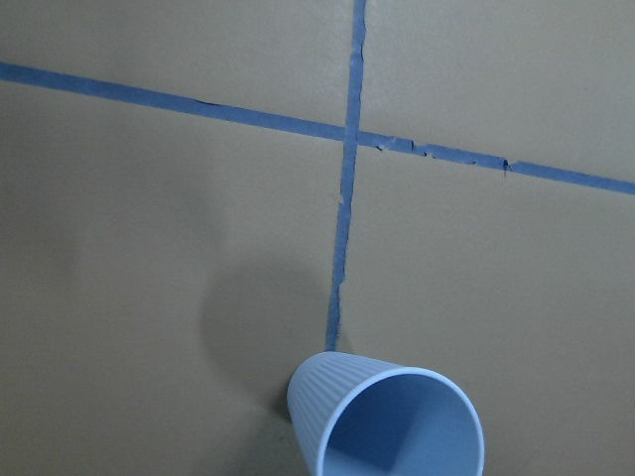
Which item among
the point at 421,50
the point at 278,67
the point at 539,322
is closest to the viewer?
the point at 278,67

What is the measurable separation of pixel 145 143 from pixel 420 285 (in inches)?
8.09

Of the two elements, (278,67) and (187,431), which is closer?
(187,431)

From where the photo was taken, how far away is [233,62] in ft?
0.971

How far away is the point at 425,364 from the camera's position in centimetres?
33.0

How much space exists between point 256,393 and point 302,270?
0.083 m

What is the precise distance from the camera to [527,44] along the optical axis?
0.366 m

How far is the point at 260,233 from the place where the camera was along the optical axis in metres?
0.297

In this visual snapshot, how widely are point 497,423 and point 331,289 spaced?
16.6cm

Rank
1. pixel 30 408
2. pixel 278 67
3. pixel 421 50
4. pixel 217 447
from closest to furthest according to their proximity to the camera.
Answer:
pixel 30 408
pixel 217 447
pixel 278 67
pixel 421 50

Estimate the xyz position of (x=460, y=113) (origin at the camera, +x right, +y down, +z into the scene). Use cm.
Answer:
(10.7, -9.5, 34.5)

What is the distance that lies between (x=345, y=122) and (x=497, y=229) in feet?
0.466

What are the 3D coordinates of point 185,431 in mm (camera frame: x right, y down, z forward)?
(-80, 116, 279)

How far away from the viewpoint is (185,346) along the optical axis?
281mm

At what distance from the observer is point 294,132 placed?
0.307m

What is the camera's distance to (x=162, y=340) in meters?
0.277

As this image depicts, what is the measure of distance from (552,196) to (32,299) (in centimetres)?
37.0

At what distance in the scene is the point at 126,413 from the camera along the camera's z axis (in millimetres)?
270

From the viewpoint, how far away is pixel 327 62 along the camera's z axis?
0.315 metres

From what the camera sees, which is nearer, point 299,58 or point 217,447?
point 217,447

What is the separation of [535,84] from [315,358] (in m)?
0.275

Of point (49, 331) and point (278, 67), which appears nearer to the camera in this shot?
point (49, 331)

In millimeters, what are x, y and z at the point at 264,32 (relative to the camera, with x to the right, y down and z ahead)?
(-35, -137, 303)
